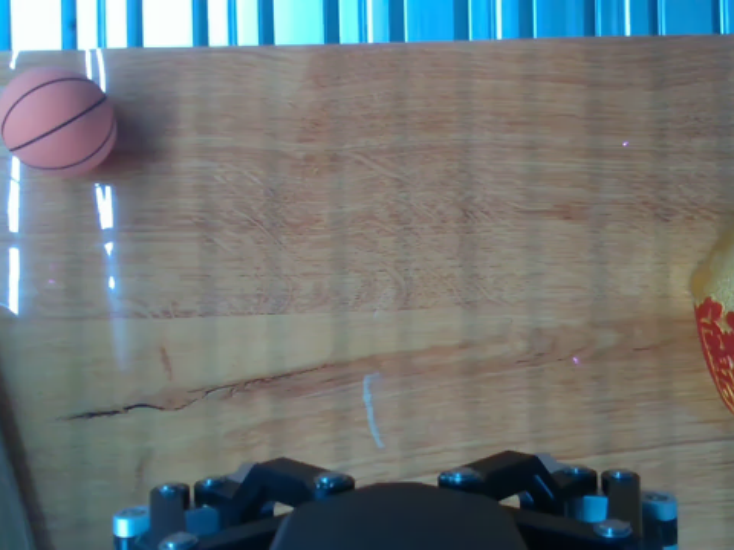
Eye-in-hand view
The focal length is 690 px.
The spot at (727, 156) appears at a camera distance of 42 centimeters.
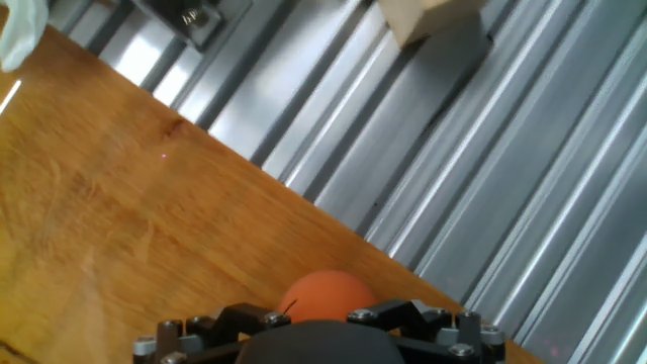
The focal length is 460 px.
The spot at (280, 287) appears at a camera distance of 28 centimeters.
